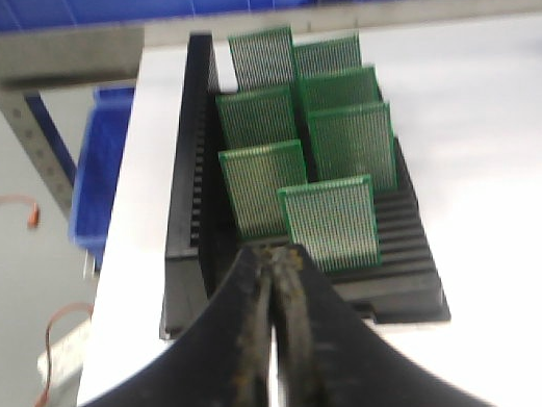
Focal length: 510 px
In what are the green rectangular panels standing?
In a black slotted rack
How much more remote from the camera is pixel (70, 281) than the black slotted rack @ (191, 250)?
867 millimetres
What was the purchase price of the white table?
The photo cannot show its price.
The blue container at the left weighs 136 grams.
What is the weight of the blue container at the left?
The blue container weighs 136 grams.
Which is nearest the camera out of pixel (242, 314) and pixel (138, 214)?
pixel (242, 314)
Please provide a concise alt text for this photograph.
Several green panels stand upright in a black slotted rack on a white surface, with a blurred gripper in the foreground.
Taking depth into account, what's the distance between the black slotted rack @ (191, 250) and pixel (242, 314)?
218 millimetres
